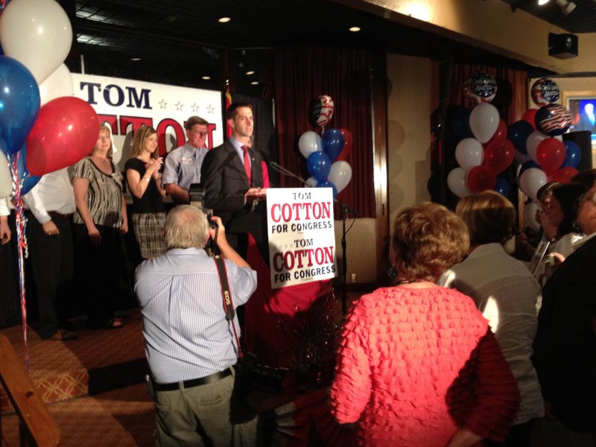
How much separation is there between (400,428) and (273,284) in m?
1.63

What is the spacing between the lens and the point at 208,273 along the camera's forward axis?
1.85m

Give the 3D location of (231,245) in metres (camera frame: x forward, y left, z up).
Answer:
(2.83, 0.37, -0.12)

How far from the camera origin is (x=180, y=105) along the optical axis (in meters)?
5.00

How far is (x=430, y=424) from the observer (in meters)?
1.19

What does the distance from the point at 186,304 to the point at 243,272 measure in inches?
10.5

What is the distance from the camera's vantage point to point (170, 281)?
180 centimetres

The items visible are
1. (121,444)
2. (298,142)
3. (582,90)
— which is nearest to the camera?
(121,444)

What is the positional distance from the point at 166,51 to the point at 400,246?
15.3ft

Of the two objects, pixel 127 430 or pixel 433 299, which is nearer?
pixel 433 299

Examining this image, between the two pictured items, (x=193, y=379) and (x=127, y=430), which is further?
(x=127, y=430)

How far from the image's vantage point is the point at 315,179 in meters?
5.03

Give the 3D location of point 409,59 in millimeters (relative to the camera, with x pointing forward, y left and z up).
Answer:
(5699, -1235, 1822)

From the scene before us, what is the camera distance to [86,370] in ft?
9.57

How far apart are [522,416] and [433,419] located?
0.54m

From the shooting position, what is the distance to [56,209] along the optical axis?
3410 millimetres

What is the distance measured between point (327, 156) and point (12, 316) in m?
3.07

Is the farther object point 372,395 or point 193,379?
point 193,379

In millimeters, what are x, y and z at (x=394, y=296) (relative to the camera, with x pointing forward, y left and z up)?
(1182, -222, -169)

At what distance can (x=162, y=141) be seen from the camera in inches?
191

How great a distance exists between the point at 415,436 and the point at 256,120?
180 inches

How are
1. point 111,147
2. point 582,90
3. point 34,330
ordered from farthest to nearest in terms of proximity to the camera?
1. point 582,90
2. point 111,147
3. point 34,330

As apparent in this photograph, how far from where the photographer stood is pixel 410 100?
5742mm
